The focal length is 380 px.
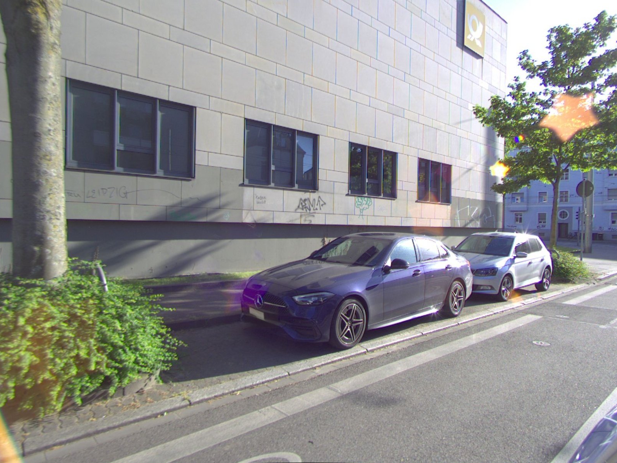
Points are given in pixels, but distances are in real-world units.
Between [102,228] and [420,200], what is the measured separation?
11.2 metres

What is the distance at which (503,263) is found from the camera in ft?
27.9

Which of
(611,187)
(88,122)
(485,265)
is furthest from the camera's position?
(611,187)

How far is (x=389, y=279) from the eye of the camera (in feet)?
17.8

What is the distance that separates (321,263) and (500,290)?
4.96m

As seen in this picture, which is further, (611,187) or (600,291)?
(611,187)

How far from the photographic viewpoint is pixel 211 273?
362 inches

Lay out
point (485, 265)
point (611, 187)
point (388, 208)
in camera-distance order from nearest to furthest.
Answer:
1. point (485, 265)
2. point (388, 208)
3. point (611, 187)

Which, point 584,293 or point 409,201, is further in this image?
point 409,201

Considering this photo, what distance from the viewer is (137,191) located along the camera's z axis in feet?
26.6

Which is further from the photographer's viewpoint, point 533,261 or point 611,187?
point 611,187

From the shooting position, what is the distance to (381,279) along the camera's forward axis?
5428 millimetres

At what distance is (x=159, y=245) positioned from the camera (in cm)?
863

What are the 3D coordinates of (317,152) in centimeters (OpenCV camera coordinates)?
(28, -227, 1142)

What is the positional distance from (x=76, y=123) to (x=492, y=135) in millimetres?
17867

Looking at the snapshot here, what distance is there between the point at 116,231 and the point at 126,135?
77.5 inches

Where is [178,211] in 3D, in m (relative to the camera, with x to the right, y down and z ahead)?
(-2.96, -0.44, 8.70)

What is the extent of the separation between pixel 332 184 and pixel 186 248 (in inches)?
193

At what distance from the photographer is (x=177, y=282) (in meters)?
7.55

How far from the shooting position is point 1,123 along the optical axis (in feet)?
21.4

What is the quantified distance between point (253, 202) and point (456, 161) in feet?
34.5

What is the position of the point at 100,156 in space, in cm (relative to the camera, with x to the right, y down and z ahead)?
(-422, -147, 775)

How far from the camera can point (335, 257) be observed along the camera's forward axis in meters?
5.96
